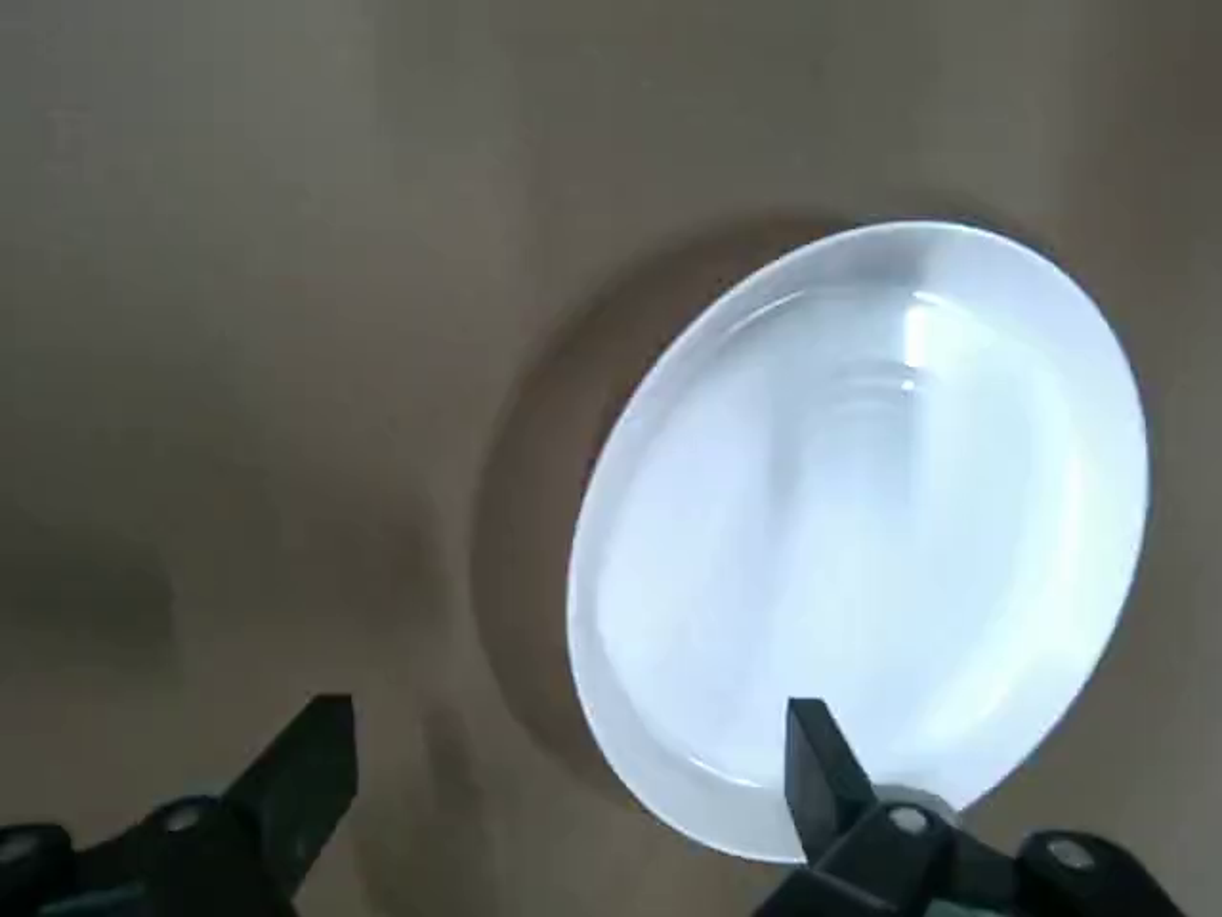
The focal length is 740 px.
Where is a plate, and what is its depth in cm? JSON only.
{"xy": [863, 501], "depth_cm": 21.8}
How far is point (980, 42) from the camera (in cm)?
19.7
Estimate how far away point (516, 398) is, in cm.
18.1
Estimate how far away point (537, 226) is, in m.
0.173
